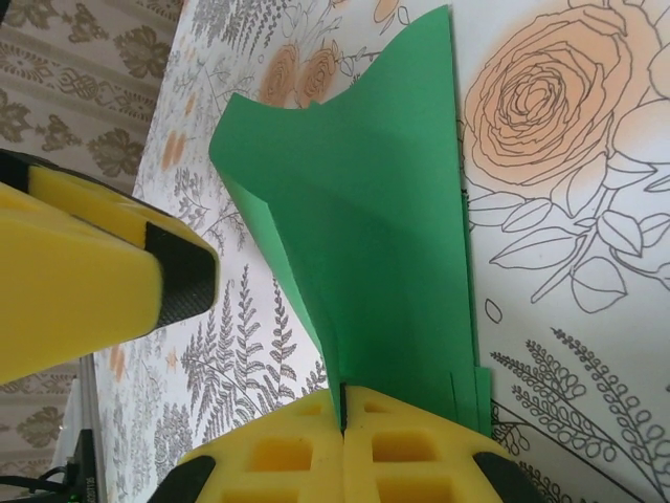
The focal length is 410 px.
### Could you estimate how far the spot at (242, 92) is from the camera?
24.2 cm.

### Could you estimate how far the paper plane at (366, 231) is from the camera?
11.6 cm.

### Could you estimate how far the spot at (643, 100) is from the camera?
7.1 cm.

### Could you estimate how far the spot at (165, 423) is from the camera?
24.0 cm.

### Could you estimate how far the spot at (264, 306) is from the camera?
16.9 cm.

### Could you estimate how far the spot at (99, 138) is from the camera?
55.1 cm.

